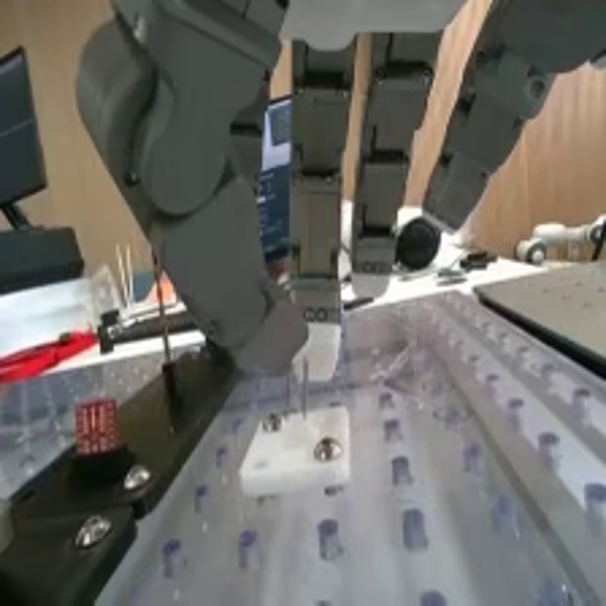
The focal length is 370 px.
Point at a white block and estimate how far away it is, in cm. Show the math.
Position in the image: (290, 466)
Opposite edges: (245, 461), (346, 443)
Size in the image = √((346 - 245)² + (461 - 443)²) = 103 px
Real size ≈ 3.7 cm
Depth = focal length × real size / size in the image = 370 × 3.7 / 103 = 13.3 cm
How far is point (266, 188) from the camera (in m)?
0.99
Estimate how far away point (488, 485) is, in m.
0.11
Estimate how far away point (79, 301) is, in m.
1.27
